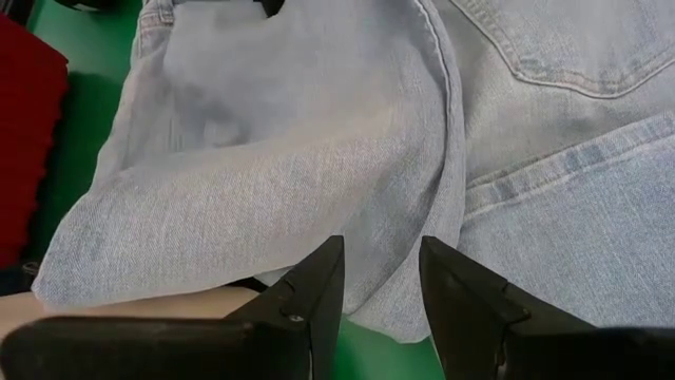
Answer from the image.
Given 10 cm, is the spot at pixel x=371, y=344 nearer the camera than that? No.
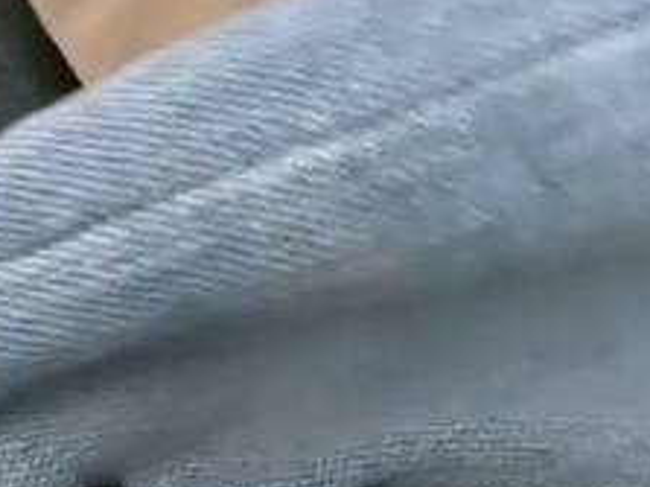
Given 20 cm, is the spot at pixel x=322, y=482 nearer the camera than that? Yes.
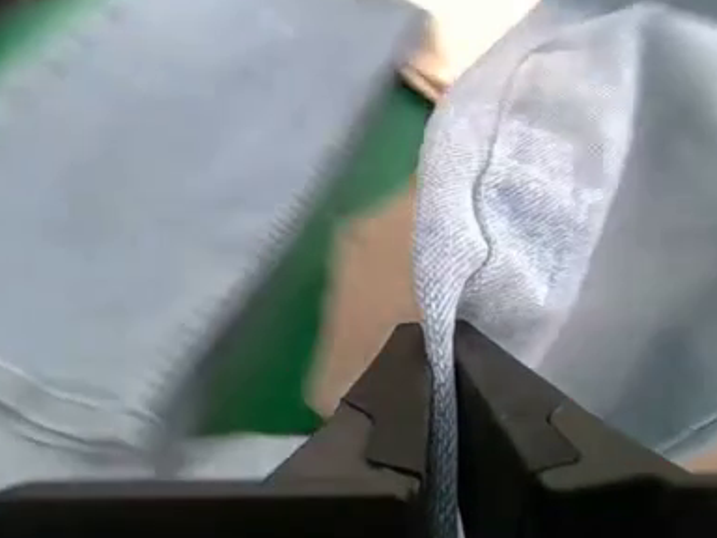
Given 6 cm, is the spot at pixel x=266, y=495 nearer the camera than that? Yes.
